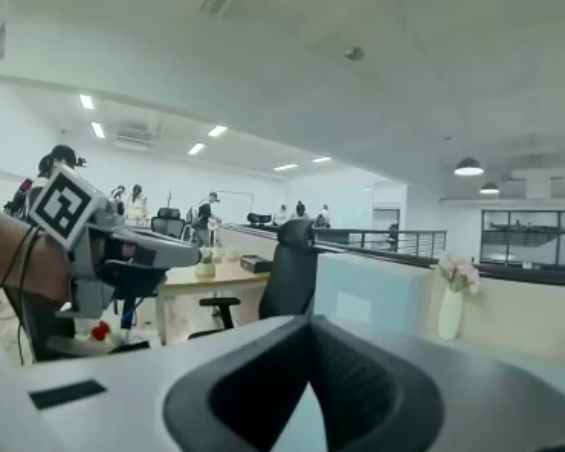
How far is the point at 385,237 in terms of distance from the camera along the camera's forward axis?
487.9 centimetres

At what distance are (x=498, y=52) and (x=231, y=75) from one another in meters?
3.455

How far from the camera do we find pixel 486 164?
4.476 m

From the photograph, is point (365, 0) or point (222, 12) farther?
point (222, 12)

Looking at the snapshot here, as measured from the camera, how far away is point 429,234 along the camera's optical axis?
5.742 metres

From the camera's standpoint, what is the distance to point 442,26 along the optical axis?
5.434 ft

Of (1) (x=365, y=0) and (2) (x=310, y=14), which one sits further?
(2) (x=310, y=14)

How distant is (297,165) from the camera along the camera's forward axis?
616.9cm

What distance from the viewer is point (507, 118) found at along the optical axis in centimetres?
274.3

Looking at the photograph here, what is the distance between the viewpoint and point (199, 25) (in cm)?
191.2

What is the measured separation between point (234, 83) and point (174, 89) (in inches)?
26.68

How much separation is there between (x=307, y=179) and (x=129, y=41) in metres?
5.638

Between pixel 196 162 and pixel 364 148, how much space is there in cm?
488.0

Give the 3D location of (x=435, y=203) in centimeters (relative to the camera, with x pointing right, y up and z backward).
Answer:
(461.1, 58.9, -596.6)

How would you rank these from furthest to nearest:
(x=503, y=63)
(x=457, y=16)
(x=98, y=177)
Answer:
(x=98, y=177) → (x=503, y=63) → (x=457, y=16)

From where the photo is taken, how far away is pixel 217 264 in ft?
5.534

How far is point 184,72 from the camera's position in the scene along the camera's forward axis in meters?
2.023

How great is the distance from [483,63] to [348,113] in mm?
2135

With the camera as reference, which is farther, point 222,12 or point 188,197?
point 188,197

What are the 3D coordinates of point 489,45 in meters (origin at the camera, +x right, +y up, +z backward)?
(2.531, 2.213, -1.613)

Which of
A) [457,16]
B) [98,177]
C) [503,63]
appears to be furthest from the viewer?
[98,177]

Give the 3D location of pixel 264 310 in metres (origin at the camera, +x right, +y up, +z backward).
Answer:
(-0.105, -0.487, -1.298)

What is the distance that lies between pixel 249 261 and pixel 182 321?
4.202 ft
